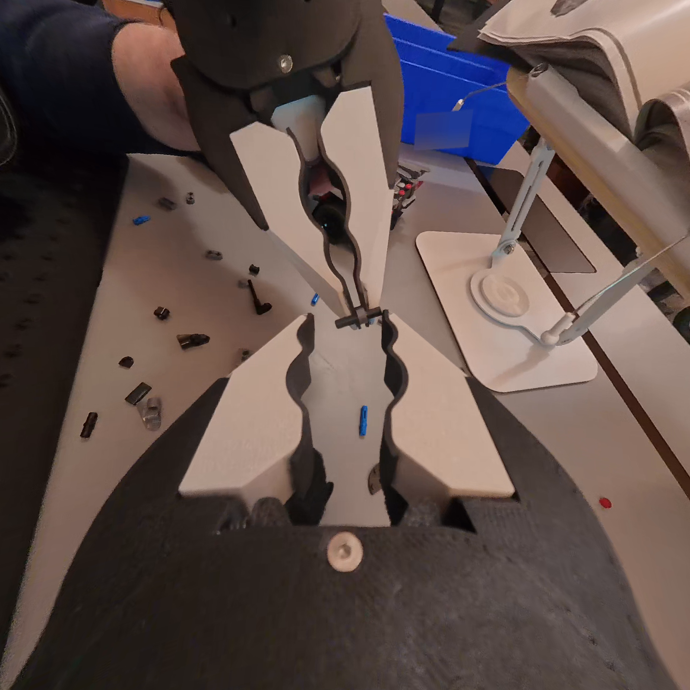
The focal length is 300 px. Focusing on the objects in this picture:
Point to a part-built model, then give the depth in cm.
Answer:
(407, 187), 32.6 cm

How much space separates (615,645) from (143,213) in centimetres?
40.4

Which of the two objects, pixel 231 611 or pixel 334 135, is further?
pixel 334 135

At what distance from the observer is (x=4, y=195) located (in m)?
0.26

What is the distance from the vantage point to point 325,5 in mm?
116

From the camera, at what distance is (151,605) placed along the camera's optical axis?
4.4cm

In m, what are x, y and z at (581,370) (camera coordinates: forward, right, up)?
(0.325, 0.258, -0.029)

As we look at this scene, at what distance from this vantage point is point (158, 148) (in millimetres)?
267

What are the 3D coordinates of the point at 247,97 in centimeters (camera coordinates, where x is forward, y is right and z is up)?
(12.9, -4.2, 10.6)

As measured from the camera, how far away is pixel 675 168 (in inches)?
6.60

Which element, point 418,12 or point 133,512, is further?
point 418,12

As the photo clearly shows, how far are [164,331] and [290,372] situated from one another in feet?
0.67

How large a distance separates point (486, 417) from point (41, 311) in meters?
0.29

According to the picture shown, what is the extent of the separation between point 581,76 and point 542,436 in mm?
286

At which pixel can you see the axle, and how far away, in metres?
(345, 322), 0.153 metres

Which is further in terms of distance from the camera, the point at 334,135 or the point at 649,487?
the point at 649,487

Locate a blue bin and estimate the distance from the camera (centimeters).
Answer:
[455,83], 43.1 centimeters

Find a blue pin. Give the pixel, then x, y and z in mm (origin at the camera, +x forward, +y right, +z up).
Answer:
[363, 420], at (243, 15, -61)

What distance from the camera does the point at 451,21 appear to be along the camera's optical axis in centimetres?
329.7

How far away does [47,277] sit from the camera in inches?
9.05

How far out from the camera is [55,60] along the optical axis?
0.21m
